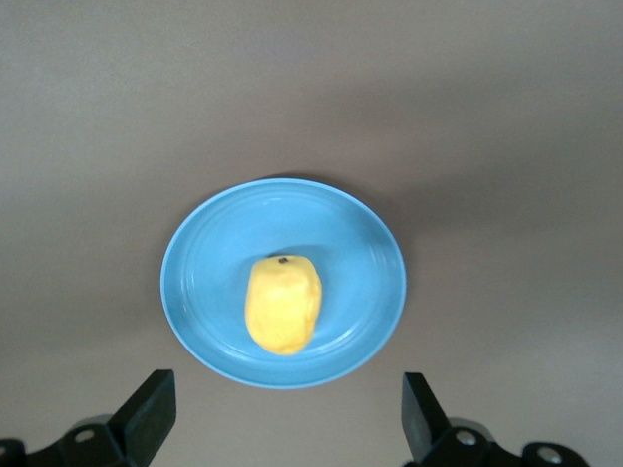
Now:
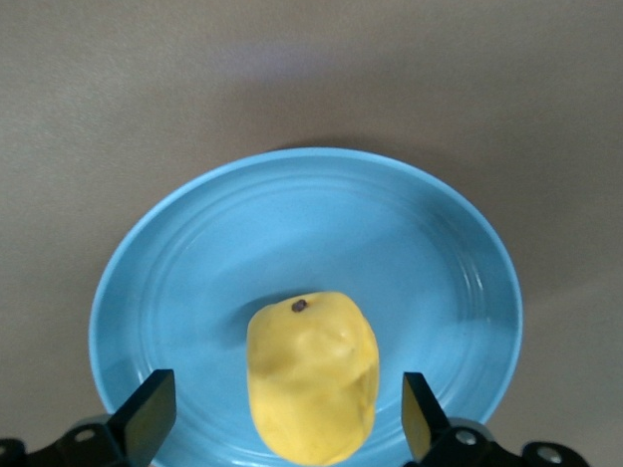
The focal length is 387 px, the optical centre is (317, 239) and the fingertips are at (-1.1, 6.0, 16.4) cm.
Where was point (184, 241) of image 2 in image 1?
[221, 217]
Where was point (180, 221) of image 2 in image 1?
[220, 206]
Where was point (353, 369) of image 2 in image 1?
[305, 298]
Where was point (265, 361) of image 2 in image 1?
[260, 286]
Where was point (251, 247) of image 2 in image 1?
[259, 225]
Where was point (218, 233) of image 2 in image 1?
[240, 215]
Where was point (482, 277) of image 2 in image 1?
[386, 258]
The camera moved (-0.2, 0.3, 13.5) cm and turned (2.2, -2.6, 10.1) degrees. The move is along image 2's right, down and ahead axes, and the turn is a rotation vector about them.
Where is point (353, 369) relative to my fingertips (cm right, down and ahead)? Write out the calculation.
Match in image 1: (305, 298)
Lens distortion: small
With the camera's turn undone = (305, 298) rotated by (-2.2, 2.6, -10.1) degrees = (334, 313)
Shift in y = 313 - 369 = -56 px
Pixels from centre = 313 - 239 = 74 px
Depth = (focal length * move down - pixels from centre * move ahead) / shift = (387 * 0.3 - 74 * 13.5) / (-56) = (116.1 - 999) / (-56) = -882.9 / (-56) = 15.8 cm
Right of the camera = (x - centre x) * depth / focal length = (353 - 317) * 15.8 / 387 = 1.5 cm
Down from the camera = (y - centre y) * depth / focal length = (369 - 239) * 15.8 / 387 = 5.3 cm
From the fingertips = (right, down, depth) - fingertips = (1.5, 5.3, 15.8) - (-1.1, 6.0, 16.4) = (2.6, -0.7, -0.6) cm
Would closing now pinch that exact spot? maybe
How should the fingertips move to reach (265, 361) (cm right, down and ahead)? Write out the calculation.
Match in image 1: (260, 286)
Lens distortion: small
With the camera's turn undone = (260, 286) rotated by (-2.2, 2.6, -10.1) degrees = (288, 309)
Shift in y = 309 - 361 = -52 px
Pixels from centre = 309 - 239 = 70 px
Depth = (focal length * move down - pixels from centre * move ahead) / shift = (387 * 0.3 - 70 * 13.5) / (-52) = (116.1 - 945) / (-52) = -828.9 / (-52) = 15.9 cm
Right of the camera = (x - centre x) * depth / focal length = (265 - 317) * 15.9 / 387 = -2.1 cm
Down from the camera = (y - centre y) * depth / focal length = (361 - 239) * 15.9 / 387 = 5.0 cm
From the fingertips = (right, down, depth) - fingertips = (-2.1, 5.0, 15.9) - (-1.1, 6.0, 16.4) = (-1.0, -1.0, -0.5) cm
Would closing now pinch that exact spot? yes
